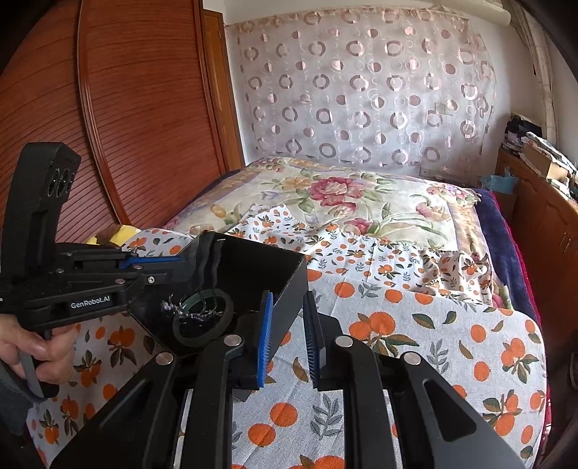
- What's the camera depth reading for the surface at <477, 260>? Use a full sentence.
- The z-distance from the camera to the surface at <477, 260> is 537 millimetres.
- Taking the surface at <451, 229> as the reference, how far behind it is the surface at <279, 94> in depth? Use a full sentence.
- Along the depth axis, the surface at <279, 94> lies beyond the surface at <451, 229> by 1019 millimetres.
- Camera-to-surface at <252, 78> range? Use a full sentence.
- The scene depth at the surface at <252, 78> is 1676 millimetres.
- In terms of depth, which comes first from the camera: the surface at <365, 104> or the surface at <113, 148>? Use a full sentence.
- The surface at <365, 104> and the surface at <113, 148> differ in depth, and the closer of them is the surface at <113, 148>.
